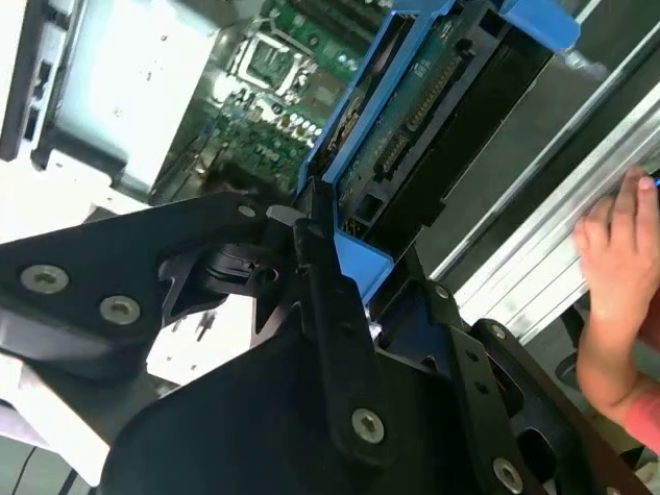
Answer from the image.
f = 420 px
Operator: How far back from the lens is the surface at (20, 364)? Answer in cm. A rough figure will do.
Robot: The estimated depth of the surface at (20, 364) from the camera is 6cm.
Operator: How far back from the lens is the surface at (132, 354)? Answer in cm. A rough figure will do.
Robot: The estimated depth of the surface at (132, 354) from the camera is 6cm.
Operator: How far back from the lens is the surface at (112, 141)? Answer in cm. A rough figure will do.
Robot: The estimated depth of the surface at (112, 141) from the camera is 30cm.
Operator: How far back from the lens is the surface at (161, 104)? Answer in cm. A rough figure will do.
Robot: The estimated depth of the surface at (161, 104) from the camera is 29cm.
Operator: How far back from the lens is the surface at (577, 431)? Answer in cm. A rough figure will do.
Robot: The estimated depth of the surface at (577, 431) from the camera is 9cm.
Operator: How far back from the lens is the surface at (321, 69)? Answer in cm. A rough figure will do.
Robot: The estimated depth of the surface at (321, 69) from the camera is 41cm.
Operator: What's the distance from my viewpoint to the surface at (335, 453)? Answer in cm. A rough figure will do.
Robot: From the viewpoint of this photo, the surface at (335, 453) is 6cm away.
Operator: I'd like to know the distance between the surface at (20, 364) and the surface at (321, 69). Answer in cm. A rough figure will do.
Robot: A straight line from the surface at (20, 364) to the surface at (321, 69) would be 40cm long.
